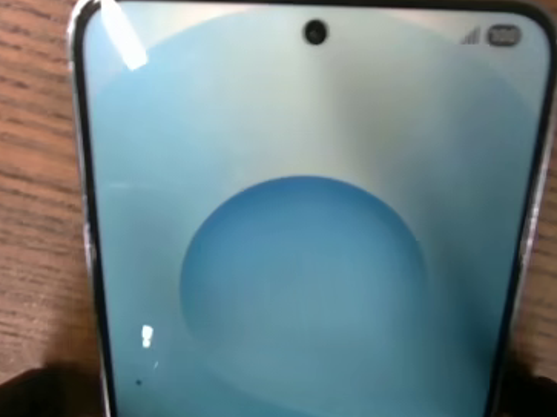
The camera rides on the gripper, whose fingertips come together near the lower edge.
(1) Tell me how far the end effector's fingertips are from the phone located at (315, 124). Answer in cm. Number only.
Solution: 5.3
